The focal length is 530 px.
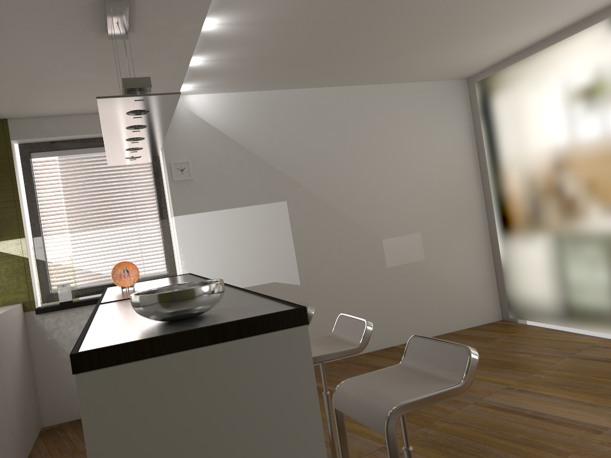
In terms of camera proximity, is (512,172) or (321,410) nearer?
(321,410)

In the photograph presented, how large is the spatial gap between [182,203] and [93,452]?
3.64 meters

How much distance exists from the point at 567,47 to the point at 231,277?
3639 mm

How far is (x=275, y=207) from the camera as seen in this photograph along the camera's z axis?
5.18m

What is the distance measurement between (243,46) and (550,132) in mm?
2962

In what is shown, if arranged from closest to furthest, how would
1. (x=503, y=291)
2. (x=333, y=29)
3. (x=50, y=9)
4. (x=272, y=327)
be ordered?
(x=272, y=327) < (x=50, y=9) < (x=333, y=29) < (x=503, y=291)

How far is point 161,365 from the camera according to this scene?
146 cm

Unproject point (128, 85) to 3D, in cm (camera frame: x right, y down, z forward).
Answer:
(-72, -58, 214)

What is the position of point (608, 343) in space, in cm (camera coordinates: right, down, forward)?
(260, 98, 454)

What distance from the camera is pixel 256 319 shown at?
5.07 ft

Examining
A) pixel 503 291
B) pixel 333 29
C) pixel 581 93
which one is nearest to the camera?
pixel 333 29

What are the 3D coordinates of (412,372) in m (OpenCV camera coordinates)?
(0.42, 0.57, 2.09)

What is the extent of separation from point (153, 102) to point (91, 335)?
3.36 ft

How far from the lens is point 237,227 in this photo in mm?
5044

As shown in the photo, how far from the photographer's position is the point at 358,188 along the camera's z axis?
18.0ft

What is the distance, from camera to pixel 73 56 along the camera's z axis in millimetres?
3374

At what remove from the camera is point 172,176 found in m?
4.86

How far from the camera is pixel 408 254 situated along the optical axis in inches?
222

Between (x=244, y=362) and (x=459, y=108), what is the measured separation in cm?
509

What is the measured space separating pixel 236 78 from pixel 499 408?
335 centimetres

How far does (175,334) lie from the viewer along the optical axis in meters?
1.47

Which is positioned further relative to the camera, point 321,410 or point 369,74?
point 369,74

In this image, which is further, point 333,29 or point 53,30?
point 333,29
